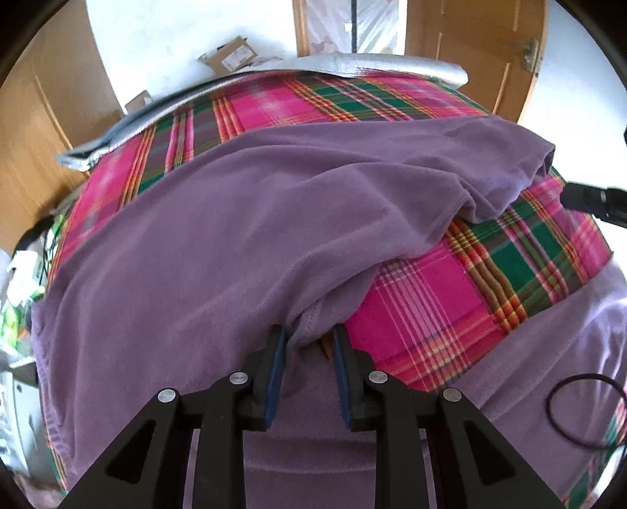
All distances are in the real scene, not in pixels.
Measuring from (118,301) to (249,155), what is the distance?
0.159m

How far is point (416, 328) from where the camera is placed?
12.7 centimetres

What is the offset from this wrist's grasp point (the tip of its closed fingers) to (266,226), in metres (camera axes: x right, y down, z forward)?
(-0.029, -0.062, 0.021)

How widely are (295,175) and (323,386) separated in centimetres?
14.7

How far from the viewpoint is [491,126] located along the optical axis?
180mm

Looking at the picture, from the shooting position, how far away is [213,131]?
0.260 m

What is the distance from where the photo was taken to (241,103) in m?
0.301

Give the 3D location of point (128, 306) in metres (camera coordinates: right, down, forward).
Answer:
(-0.127, 0.026, 0.131)

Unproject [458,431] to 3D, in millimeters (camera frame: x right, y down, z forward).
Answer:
(42, 47, 49)

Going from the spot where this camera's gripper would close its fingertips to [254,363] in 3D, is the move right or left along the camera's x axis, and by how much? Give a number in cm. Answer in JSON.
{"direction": "left", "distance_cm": 2.3}

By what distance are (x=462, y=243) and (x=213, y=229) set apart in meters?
0.179

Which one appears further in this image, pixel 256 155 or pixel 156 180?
pixel 156 180

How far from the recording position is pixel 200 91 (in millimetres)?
307

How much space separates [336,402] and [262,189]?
0.149m

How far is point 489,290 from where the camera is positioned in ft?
0.435

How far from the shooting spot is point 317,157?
176mm

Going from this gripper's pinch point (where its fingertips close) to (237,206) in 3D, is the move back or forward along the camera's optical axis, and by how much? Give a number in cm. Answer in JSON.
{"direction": "forward", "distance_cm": 3.5}

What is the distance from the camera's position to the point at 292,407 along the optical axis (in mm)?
106

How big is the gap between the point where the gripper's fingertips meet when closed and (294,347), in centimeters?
1.7

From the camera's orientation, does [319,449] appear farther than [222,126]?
No

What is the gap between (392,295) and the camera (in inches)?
5.41

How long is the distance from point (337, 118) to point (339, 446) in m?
0.310

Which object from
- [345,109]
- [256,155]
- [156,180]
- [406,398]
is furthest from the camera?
[345,109]

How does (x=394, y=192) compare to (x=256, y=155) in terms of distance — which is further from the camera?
(x=256, y=155)

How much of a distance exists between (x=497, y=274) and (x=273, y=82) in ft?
1.459

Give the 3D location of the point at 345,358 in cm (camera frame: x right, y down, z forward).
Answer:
(1.3, 3.6, 9.2)

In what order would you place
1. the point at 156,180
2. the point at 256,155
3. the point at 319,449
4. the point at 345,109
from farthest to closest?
the point at 345,109 → the point at 156,180 → the point at 256,155 → the point at 319,449
